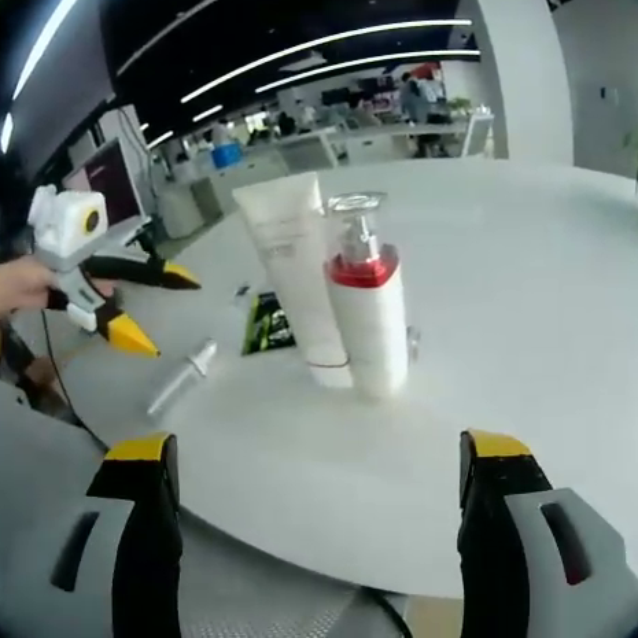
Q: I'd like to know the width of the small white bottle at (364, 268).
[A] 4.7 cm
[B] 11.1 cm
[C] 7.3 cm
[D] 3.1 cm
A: A
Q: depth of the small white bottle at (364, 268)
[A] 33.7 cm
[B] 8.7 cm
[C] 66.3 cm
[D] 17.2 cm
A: D
